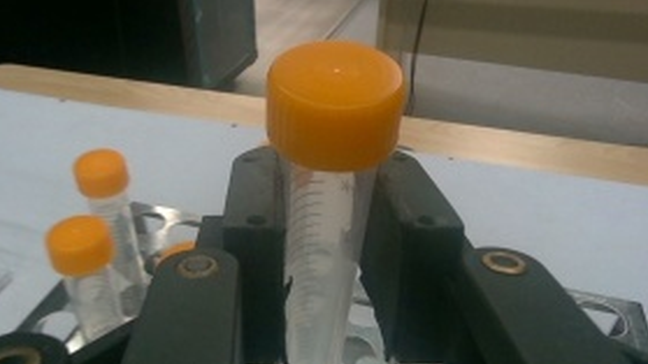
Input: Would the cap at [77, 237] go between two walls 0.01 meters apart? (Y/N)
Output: N
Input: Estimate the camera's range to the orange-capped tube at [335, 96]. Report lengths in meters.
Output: Looks like 0.067 meters.
